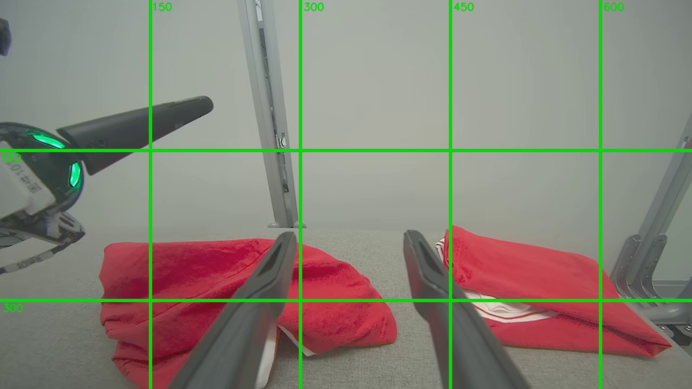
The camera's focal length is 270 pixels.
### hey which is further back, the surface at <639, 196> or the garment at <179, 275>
The surface at <639, 196>.

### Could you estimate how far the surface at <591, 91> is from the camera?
Roughly 572 mm.

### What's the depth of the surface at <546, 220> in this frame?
Roughly 710 mm.

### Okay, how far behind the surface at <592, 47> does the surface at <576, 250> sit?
Roughly 195 mm.

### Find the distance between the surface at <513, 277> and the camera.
Roughly 296 mm.

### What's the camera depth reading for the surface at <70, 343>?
Roughly 256 mm.

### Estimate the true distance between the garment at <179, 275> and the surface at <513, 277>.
Roughly 361 mm.

